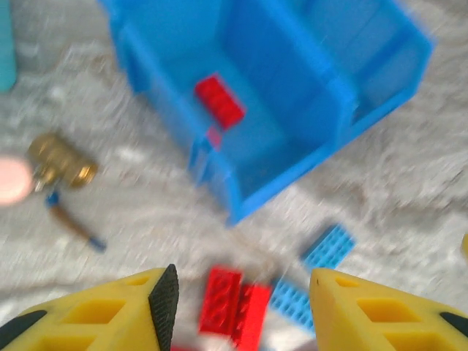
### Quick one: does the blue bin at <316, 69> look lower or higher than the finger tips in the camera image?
In the camera image, the blue bin at <316, 69> appears higher than the finger tips.

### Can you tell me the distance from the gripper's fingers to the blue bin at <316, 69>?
Looks like 0.246 m.

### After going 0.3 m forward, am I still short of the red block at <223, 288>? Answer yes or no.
no

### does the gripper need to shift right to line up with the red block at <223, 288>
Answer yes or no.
no

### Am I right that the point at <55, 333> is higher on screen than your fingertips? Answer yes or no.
No.

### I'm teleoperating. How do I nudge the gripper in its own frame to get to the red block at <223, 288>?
It's 0.017 m left, 0.157 m down and 0.145 m forward in the gripper's frame.

